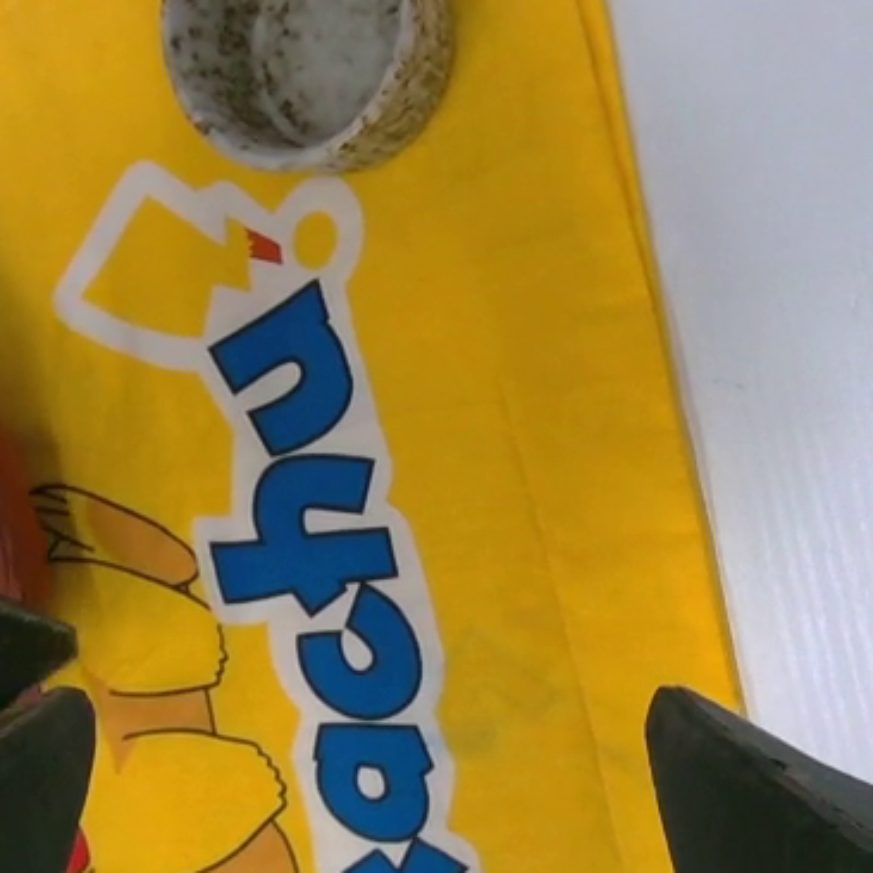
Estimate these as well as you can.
Q: What's the lateral misalignment of the speckled cup relative to the jaws, in cm? Number only. Use signs: + is right.
A: -2.0
